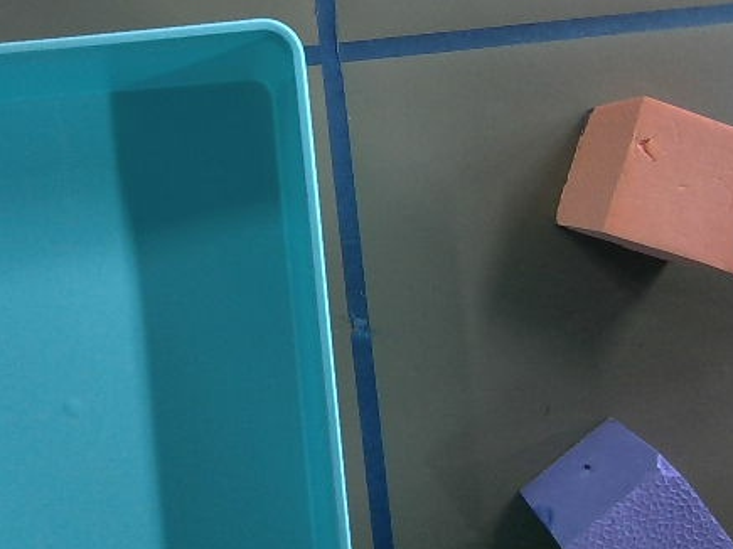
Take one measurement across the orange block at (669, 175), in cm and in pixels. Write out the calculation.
True size ≈ 6.2 cm
Endpoints: (644, 251), (690, 113)
Size in the image = √((690 − 644)² + (251 − 113)²) = 145 px
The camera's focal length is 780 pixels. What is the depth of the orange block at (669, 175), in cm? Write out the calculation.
Depth = focal length × true size / size in the image = 780 × 6.2 / 145 = 33.4 cm
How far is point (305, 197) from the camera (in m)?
0.291
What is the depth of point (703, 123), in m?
0.335
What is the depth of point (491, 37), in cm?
39.1
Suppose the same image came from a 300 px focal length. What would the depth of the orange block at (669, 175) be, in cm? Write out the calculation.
Depth = focal length × true size / size in the image = 300 × 6.2 / 145 = 12.8 cm
